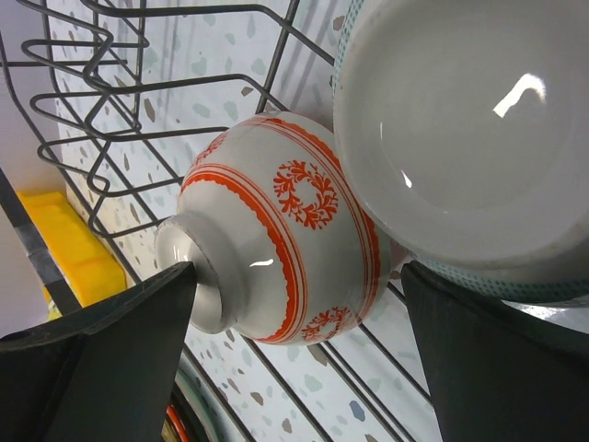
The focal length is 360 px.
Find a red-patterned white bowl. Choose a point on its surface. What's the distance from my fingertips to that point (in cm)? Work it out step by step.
Where the fingertips would meet: pixel (298, 270), depth ≈ 14.9 cm
Red-patterned white bowl: pixel (291, 260), depth ≈ 12.5 cm
Ahead = object depth - fingertip depth = 12.5 - 14.9 = -2.4 cm
Right of the fingertips ≈ -0.2 cm
Down from the fingertips ≈ -0.6 cm
Straight-line distance = √(ahead² + right² + down²) = √((-2.4)² + (-0.2)² + (-0.6)²) = 2.5 cm
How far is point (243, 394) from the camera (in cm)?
35.9
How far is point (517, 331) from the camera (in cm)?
7.6
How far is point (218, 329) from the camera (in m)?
0.139
